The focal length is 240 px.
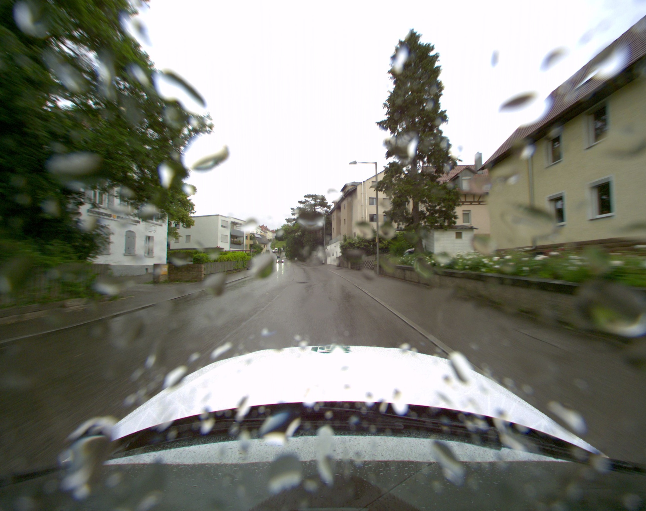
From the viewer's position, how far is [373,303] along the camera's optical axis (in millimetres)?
8052

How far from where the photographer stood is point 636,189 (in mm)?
8229

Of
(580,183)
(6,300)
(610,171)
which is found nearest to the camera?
(6,300)

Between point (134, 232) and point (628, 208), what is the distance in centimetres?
3000

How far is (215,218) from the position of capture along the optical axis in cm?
4517

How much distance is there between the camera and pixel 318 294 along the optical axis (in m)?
10.0

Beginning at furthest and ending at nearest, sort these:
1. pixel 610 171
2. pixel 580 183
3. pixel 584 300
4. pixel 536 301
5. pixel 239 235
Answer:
pixel 239 235 → pixel 580 183 → pixel 610 171 → pixel 536 301 → pixel 584 300

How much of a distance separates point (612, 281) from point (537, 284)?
4.15ft

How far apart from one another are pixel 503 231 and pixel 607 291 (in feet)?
41.2

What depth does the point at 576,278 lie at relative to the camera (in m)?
4.50

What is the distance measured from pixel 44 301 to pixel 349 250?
934 inches

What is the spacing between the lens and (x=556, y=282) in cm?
472

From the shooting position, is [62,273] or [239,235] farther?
[239,235]

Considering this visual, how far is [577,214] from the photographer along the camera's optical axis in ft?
33.8

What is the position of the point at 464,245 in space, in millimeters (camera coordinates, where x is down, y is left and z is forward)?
(-514, -8415, 14834)

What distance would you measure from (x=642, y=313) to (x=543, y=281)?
1565 mm

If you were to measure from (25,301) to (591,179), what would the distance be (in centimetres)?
1879

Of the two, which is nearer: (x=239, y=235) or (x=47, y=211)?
(x=47, y=211)

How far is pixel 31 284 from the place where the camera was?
6.06 metres

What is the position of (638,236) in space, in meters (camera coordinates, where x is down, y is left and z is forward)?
(-0.59, -10.48, 8.15)

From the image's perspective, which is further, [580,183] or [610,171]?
[580,183]

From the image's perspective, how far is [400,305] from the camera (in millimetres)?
7037

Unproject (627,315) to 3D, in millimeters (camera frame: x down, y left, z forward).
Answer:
(903, -4505, 3632)
